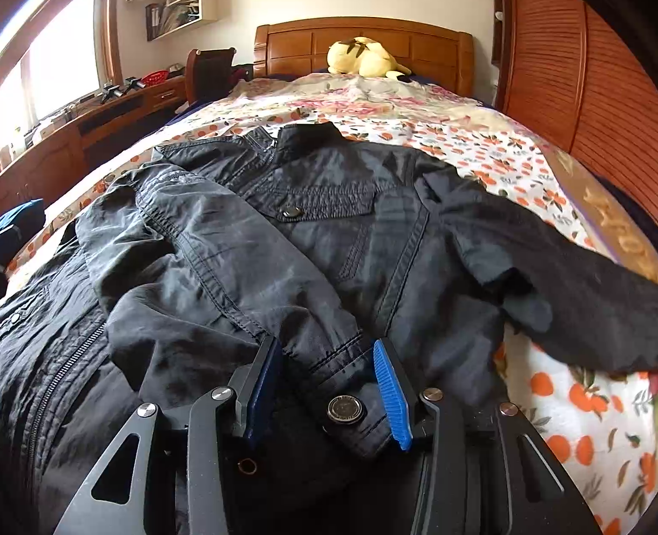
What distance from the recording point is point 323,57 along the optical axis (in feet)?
4.158

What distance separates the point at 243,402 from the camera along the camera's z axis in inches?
2.71

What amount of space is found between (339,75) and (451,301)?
1391 mm

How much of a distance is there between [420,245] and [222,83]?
162.0 cm

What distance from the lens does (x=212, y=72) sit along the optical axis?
1055mm

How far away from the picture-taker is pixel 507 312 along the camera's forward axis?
0.146m

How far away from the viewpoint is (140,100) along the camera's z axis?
1.027 metres

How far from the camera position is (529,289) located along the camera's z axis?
0.451ft

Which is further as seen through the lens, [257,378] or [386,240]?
[386,240]

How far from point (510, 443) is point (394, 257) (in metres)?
0.146

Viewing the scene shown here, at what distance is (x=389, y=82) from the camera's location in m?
1.017

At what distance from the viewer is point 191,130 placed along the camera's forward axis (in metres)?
0.489

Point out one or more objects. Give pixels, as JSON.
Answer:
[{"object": "desk", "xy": [96, 116]}]

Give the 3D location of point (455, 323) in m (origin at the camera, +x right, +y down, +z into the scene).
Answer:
(0.075, 0.033, 0.139)

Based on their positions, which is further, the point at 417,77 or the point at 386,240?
the point at 417,77

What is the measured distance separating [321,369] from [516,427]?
0.089 metres

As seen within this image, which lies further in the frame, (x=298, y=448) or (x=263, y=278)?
(x=263, y=278)

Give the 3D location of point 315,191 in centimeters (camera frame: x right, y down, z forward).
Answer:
(-1.3, -7.7, 25.8)
